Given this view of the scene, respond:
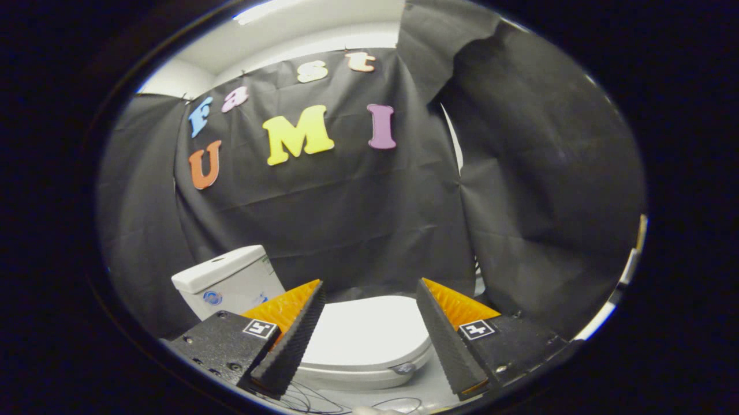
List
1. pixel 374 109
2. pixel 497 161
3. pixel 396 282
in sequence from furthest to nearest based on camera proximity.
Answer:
pixel 396 282, pixel 374 109, pixel 497 161

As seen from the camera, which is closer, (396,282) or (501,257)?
(501,257)

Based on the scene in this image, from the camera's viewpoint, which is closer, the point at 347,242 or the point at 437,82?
the point at 437,82

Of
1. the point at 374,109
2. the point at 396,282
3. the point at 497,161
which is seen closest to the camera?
the point at 497,161

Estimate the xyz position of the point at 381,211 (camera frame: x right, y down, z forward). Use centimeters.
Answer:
(4.0, 1.2, 103.0)

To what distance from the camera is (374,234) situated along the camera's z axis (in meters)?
1.043

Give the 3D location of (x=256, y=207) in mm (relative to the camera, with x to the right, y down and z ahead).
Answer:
(-678, -14, 907)

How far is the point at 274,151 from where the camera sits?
2.856 ft

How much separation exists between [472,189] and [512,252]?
39.7 cm

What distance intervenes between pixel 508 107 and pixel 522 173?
264mm

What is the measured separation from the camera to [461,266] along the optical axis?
98.2 centimetres

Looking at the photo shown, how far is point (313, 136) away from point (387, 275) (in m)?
1.021

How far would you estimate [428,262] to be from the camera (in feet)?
3.402

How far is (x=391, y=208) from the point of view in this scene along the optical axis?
3.392 ft

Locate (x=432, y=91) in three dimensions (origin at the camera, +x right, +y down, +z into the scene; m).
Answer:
(0.301, -0.710, 0.746)

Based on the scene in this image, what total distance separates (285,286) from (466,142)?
1.395 meters

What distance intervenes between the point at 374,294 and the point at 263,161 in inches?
45.16

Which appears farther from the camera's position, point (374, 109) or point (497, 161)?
point (374, 109)

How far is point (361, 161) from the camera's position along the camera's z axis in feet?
3.161

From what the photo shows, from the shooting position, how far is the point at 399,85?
91.5 cm

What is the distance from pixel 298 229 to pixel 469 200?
919 mm

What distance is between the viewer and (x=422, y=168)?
0.971 metres

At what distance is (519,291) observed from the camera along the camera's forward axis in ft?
1.753
